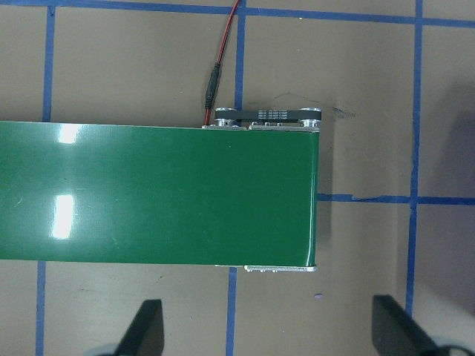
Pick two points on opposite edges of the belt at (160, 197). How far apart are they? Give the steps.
Actual size ≈ 14.9 cm
Edges: (160, 127), (160, 263)
Size in the image = 263 − 127 = 136 px
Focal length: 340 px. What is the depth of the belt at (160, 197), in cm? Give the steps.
Distance from the camera = focal length × actual size ÷ size in the image = 340 × 14.9 ÷ 136 = 37.2 cm
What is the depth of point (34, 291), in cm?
43.6
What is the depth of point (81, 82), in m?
0.436
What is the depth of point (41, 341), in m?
0.437
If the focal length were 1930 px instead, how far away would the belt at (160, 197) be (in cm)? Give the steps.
Distance from the camera = focal length × actual size ÷ size in the image = 1930 × 14.9 ÷ 136 = 211.4 cm
